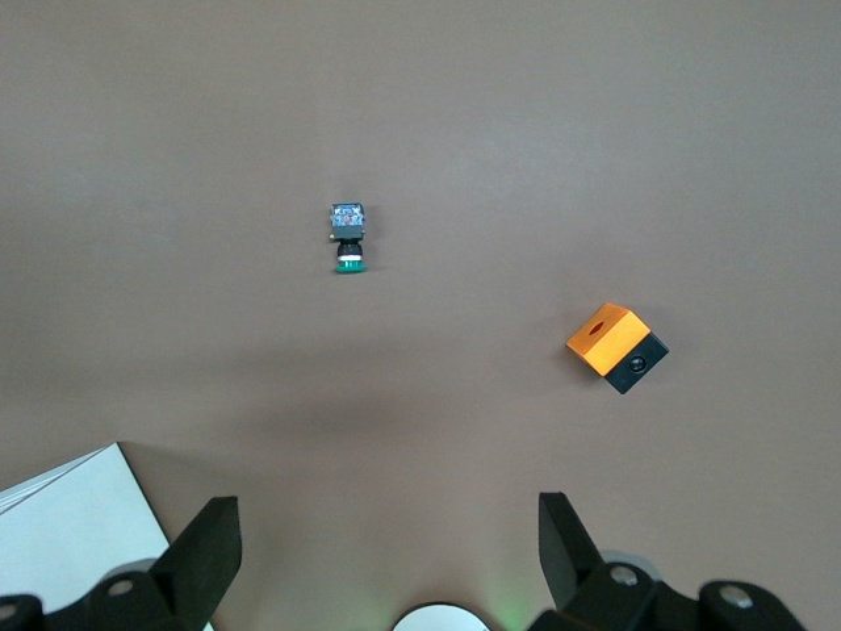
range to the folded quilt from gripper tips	Folded quilt not found.
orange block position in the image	(616,345)
